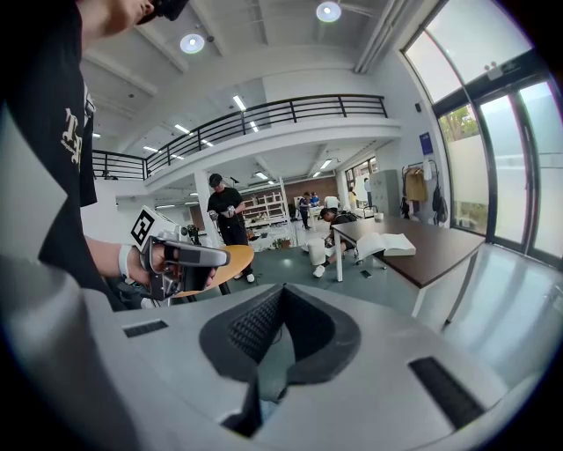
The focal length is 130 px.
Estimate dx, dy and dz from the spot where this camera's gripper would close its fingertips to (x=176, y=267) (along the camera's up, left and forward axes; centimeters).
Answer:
(-3.9, 21.1, 11.4)

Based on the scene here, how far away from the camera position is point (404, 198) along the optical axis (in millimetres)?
2686

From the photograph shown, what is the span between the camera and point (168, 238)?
0.21m

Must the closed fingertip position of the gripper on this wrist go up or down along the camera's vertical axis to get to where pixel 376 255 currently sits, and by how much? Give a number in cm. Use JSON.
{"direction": "down", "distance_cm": 15.0}

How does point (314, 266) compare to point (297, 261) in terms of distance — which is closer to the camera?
point (314, 266)

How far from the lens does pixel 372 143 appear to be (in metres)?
3.69

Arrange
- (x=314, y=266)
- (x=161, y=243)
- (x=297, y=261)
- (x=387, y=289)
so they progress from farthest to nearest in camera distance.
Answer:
(x=297, y=261)
(x=314, y=266)
(x=387, y=289)
(x=161, y=243)

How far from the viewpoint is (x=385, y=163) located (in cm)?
346.4

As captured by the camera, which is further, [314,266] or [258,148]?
[258,148]

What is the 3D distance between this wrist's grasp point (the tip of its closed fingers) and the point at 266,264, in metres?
2.66

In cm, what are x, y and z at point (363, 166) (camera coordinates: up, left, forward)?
(253.9, -362.3, 522.7)

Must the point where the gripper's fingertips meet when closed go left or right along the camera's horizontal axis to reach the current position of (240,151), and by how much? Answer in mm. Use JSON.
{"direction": "left", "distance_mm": 1037}

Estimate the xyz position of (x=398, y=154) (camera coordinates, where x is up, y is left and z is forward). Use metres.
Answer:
(1.879, -3.204, 2.766)

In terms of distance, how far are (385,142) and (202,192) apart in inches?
217.59

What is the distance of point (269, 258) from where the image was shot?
9.523 ft

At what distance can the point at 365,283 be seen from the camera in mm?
1455

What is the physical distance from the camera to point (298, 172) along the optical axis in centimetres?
569.3

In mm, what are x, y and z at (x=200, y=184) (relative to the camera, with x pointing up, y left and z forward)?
(1014, 2245, 3171)

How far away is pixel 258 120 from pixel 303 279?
377.5cm

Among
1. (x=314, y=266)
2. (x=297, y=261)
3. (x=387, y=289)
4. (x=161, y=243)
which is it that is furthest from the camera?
(x=297, y=261)

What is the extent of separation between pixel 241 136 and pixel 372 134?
126.59 inches

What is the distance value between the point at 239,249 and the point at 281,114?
3.42m

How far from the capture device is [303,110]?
2801mm

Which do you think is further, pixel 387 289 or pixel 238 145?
pixel 238 145

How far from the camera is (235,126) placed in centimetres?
299.9

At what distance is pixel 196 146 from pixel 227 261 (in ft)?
14.61

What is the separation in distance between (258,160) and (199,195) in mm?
2002
